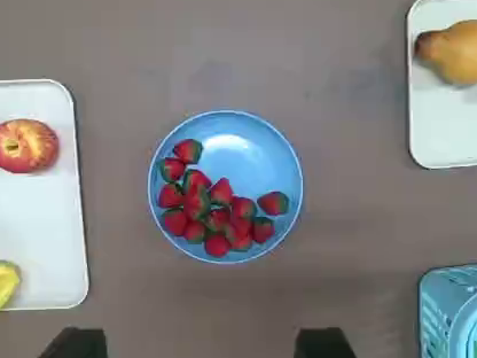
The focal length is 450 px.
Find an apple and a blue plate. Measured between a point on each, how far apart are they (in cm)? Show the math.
Apple: at (24, 145), depth ~ 53.3 cm
Blue plate: at (245, 150), depth ~ 57.7 cm
Difference across the image ~ 26.8 cm
Depth difference = 57.7 - 53.3 = 4.4 cm
Distance = sqrt(difference across the image**2 + depth difference**2) = sqrt(26.8**2 + 4.4**2) = 27.2 cm
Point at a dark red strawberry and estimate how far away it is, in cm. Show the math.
Pixel: (273, 202)
Edge pixels: (260, 207), (288, 200)
Apparent size = sqrt((288 - 260)**2 + (207 - 200)**2) = 29 px
Real size ~ 3.7 cm
Distance = focal length * real size / apparent size = 450 * 3.7 / 29 = 57.4 cm
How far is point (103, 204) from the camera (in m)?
0.59
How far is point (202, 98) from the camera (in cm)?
57.3
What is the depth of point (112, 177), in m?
0.59
